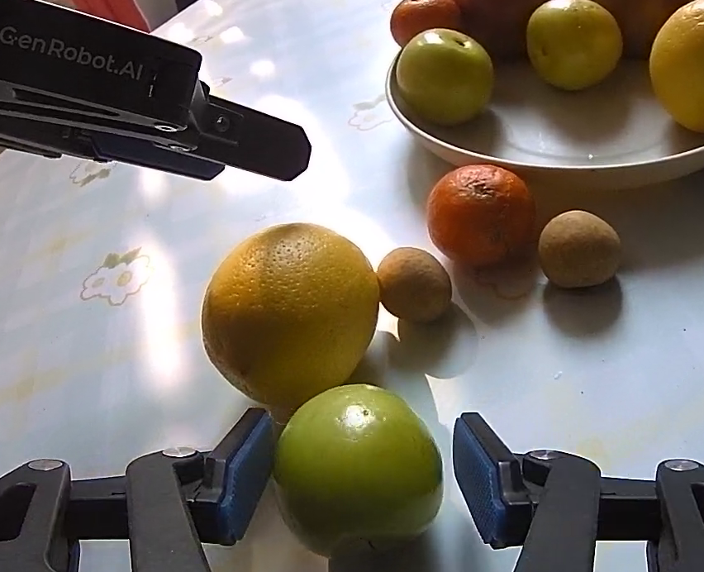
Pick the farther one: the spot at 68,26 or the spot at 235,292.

spot at 235,292

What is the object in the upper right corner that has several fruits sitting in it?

It is a white plate or shallow bowl.

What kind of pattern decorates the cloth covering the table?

The tablecloth has a pale pattern with flowers on it.

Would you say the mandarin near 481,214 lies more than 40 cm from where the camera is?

No

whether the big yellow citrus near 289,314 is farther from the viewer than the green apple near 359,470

Yes

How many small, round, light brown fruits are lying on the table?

There are two small light brown fruits on the table.

